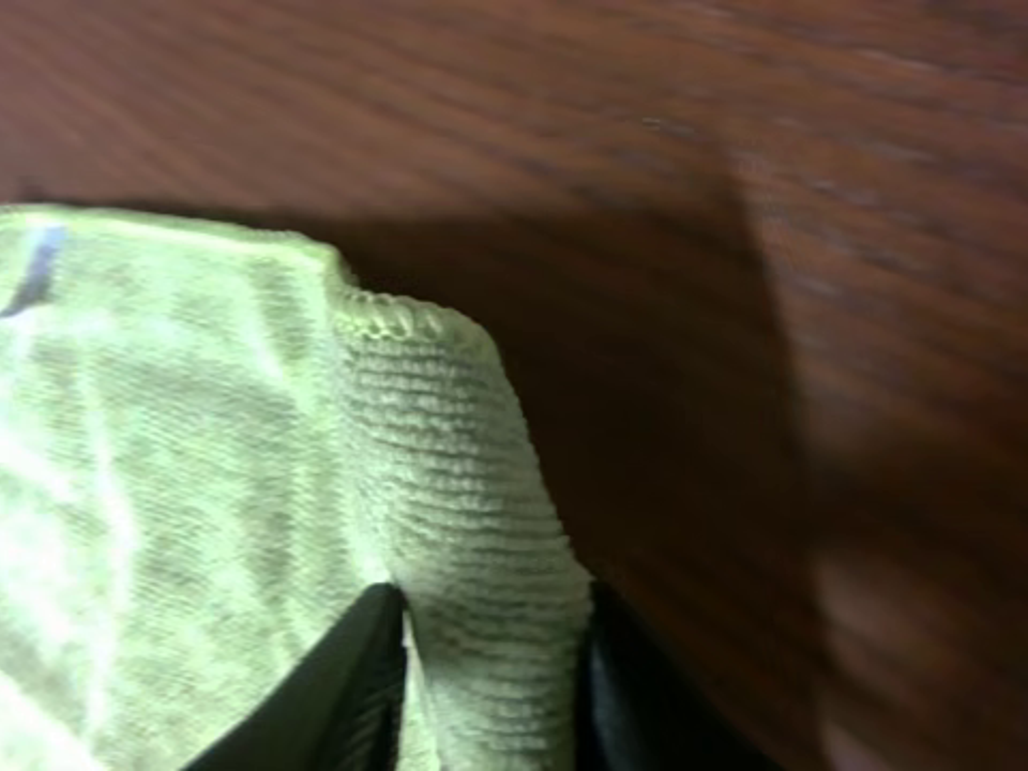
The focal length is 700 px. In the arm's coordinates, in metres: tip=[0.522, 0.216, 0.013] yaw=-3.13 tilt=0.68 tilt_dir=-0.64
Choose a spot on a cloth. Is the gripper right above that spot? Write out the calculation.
Cloth: at (247, 427)
Going straight down, the gripper lands at: (480, 637)
Gap right in the picture ≈ -0.068 m
Gap up in the picture ≈ 0.024 m
Picture right, in the arm's axes = (cos(yaw), sin(yaw)) = (cos(-3.13), sin(-3.13)) = (-1.000, -0.012)
Picture up, in the arm's axes = (-sin(yaw), cos(yaw)) = (0.012, -1.000)
Move = gap right × picture right + gap up × picture up = -0.068 × (-1.000, -0.012) + 0.024 × (0.012, -1.000) = (0.068, -0.023) m
Target = tip + move = (0.522, 0.216) + (0.068, -0.023) = (0.590, 0.193) m
Length of the move = √(0.068² + (-0.023)²) = 0.072 m
Lined up (within 0.02 m)? 0.072 ≥ 0.02, so no
